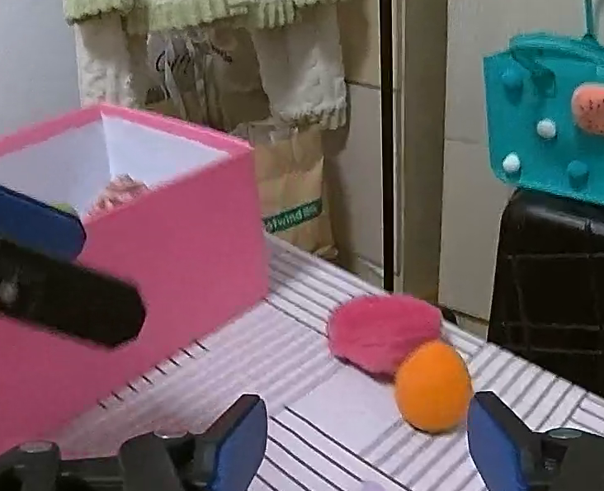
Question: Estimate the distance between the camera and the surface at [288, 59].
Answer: 1246 mm

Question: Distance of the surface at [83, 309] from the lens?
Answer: 132 mm

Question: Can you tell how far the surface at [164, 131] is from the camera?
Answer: 422 mm

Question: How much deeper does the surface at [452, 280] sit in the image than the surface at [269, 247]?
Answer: 736 mm

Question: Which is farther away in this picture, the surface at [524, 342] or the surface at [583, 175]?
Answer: The surface at [524, 342]

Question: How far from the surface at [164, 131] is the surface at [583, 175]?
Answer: 570 mm

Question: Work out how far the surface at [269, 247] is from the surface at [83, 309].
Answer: 336 mm

